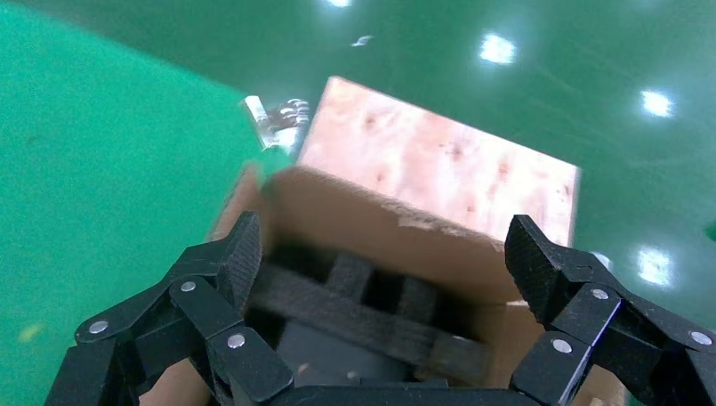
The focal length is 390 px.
Question: What's the z-distance of the spot at pixel (333, 44) from the camera? (Unit: centimetres) Format: JSON
Answer: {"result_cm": 54.0}

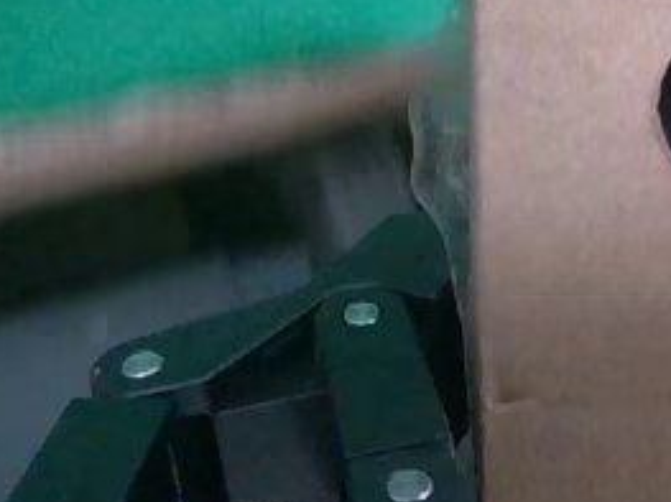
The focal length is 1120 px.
Question: What's the z-distance of the spot at pixel (88, 258) from the camera? (Unit: centimetres) Format: JSON
Answer: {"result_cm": 59.8}

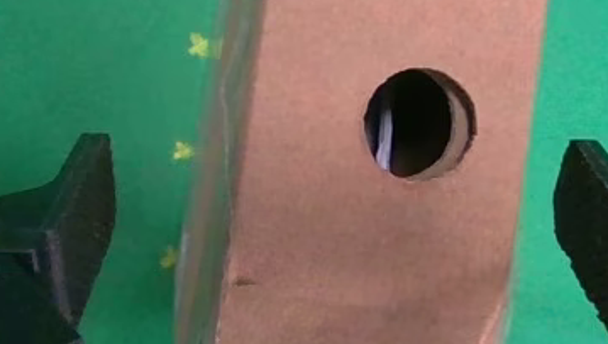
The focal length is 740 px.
Question: What's the z-distance of the spot at pixel (165, 144) from the camera? (Unit: centimetres) Format: JSON
Answer: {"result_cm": 38.0}

